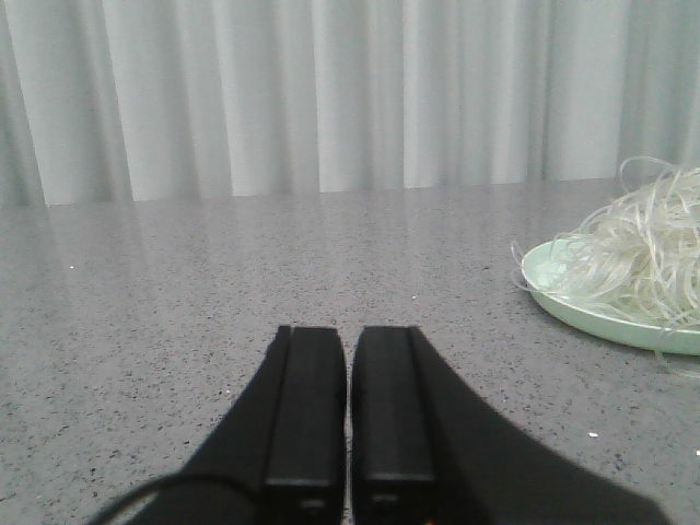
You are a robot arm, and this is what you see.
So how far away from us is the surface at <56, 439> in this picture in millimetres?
approx. 279 millimetres

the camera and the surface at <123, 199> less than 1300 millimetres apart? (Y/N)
Y

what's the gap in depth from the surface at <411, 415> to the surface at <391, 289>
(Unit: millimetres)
approx. 350 millimetres

